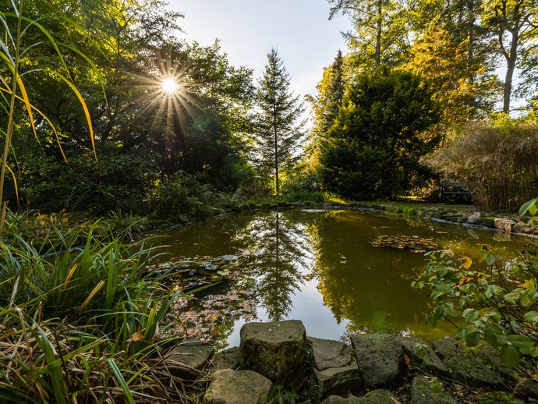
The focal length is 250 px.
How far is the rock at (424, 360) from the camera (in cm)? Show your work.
Endpoints: (398, 337), (449, 375)
Real size ≈ 41.8 cm
Size in pixels = √((449 − 398)² + (375 − 337)²) = 64 px
Distance from the camera = focal length × real size / size in pixels = 250 × 41.8 / 64 = 163.3 cm
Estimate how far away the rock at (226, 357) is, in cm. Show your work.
Endpoints: (213, 358), (239, 358)
Real size ≈ 18.1 cm
Size in pixels = 239 − 213 = 26 px
Distance from the camera = focal length × real size / size in pixels = 250 × 18.1 / 26 = 174.0 cm
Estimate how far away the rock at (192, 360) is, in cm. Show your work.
Endpoints: (165, 358), (211, 358)
Real size ≈ 29.5 cm
Size in pixels = 211 − 165 = 46 px
Distance from the camera = focal length × real size / size in pixels = 250 × 29.5 / 46 = 160.3 cm
